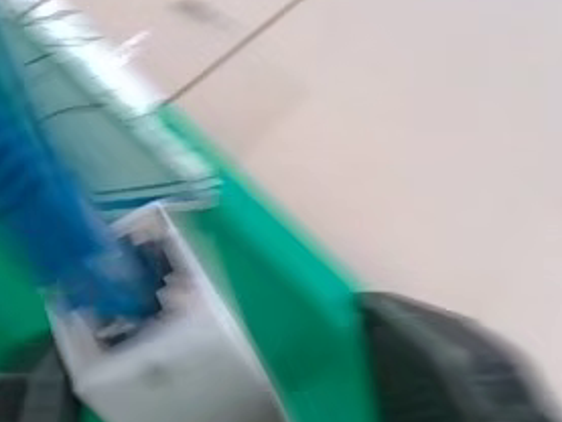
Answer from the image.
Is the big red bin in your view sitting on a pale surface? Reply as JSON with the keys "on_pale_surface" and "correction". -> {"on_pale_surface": true, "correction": "The big bin is green, not red."}
Depth reading at the point at (524, 384)? Answer in centimetres. -> 7.8 centimeters
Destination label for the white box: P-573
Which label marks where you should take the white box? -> You should take the white box to the place labelled P-573.
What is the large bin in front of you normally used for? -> It is normally used for holding or collecting items.
For the point near (175, 376) and the point at (116, 185), which is farther from the camera? -> the point at (116, 185)
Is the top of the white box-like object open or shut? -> Open
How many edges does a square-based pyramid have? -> Eight edges
